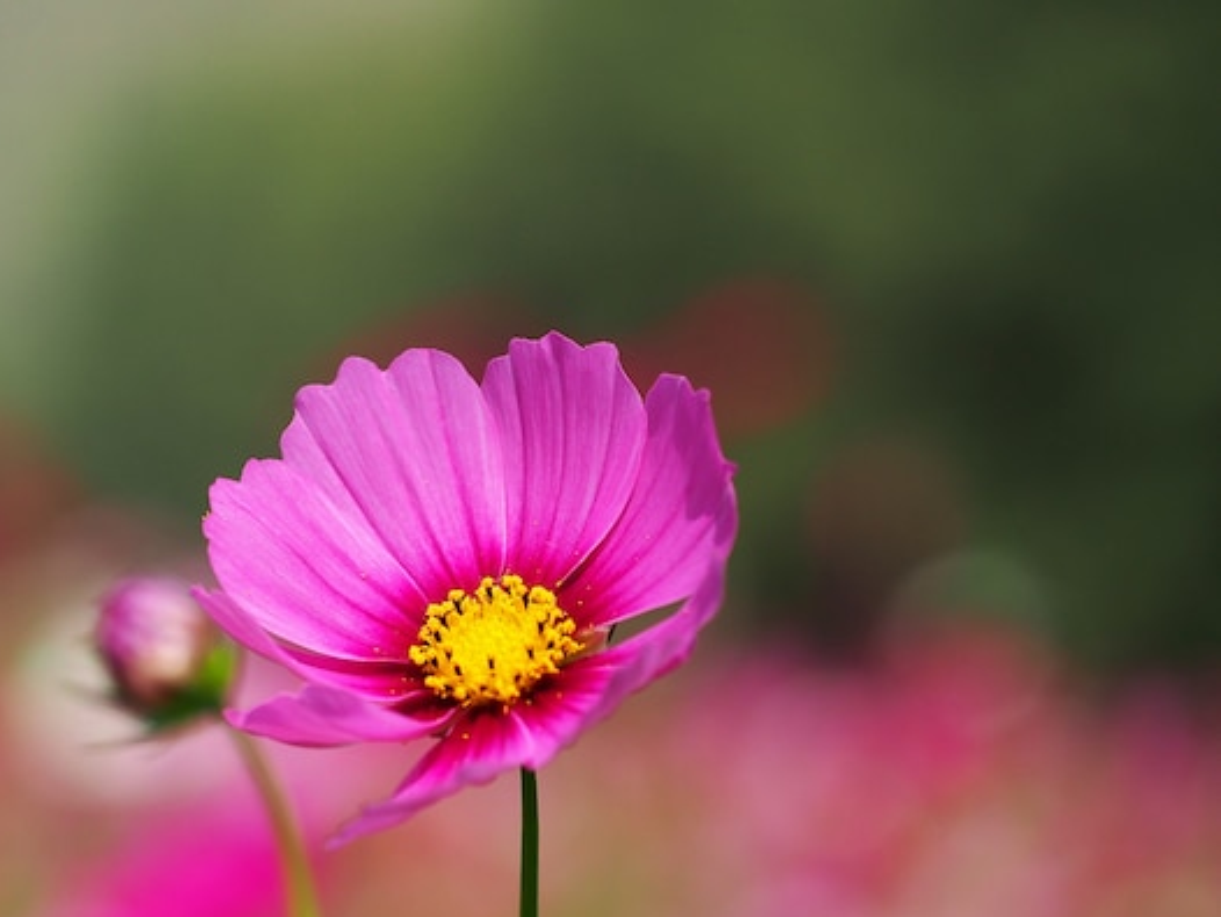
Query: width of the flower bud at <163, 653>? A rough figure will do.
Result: 17 millimeters
